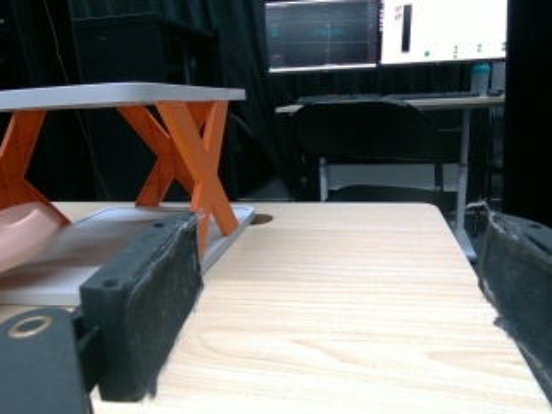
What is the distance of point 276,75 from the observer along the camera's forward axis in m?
2.014

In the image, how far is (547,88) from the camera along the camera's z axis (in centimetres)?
100.3

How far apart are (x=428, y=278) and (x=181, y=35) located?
1.785 m

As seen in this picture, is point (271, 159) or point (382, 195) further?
point (271, 159)

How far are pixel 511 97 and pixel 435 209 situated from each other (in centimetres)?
75.2

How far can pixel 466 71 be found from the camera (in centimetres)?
188.8

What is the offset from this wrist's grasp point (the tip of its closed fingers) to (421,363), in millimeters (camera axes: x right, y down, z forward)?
(71, 89, 110)

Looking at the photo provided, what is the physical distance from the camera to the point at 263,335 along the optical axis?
263 mm

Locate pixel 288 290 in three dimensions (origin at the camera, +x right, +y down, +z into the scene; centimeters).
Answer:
(1.2, 7.2, 32.3)

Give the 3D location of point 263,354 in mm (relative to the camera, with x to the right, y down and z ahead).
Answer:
(-8, 96, 244)

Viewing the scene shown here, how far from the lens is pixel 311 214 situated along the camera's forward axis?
0.519 metres

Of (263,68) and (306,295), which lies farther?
(263,68)

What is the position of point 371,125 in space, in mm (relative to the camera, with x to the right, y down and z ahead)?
(265, -226, 1015)

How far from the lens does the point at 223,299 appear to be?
31.7cm

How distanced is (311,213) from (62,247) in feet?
1.000

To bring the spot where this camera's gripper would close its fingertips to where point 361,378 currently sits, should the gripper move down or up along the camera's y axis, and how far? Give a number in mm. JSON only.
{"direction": "down", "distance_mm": 94}

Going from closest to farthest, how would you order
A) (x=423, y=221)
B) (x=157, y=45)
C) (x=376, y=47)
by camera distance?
(x=423, y=221) → (x=157, y=45) → (x=376, y=47)

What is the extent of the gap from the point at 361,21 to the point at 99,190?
4.937 ft

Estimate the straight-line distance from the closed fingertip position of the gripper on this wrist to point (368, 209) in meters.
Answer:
0.428

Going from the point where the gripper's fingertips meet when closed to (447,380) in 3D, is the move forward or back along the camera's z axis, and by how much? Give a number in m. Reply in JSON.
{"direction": "forward", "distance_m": 0.094}

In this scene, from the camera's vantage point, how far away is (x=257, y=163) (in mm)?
2323

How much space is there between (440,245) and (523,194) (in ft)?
2.925

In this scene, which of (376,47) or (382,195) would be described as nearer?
(382,195)

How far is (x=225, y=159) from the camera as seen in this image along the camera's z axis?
6.744 feet

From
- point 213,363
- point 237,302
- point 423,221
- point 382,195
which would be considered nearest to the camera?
point 213,363

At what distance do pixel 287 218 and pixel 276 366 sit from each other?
296 millimetres

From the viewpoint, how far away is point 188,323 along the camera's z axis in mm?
286
